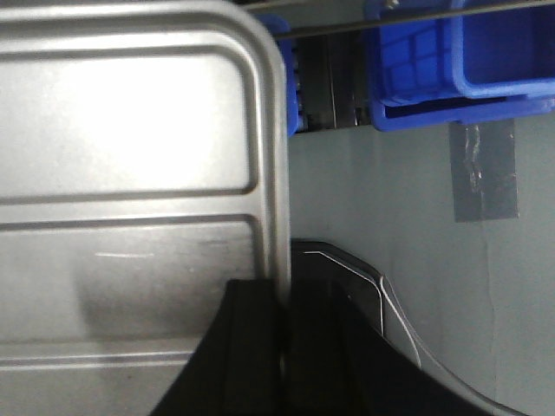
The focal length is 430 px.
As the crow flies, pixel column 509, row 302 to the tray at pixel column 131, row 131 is one hundred one centimetres.
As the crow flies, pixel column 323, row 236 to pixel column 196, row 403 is ninety-three centimetres.
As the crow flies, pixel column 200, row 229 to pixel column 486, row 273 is ninety-three centimetres.
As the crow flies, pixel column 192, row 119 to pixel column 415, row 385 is eight centimetres.
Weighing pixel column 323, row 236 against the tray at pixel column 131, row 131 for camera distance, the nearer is the tray at pixel column 131, row 131.
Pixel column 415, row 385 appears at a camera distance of seven centimetres.
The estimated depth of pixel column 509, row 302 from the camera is ninety-three centimetres.
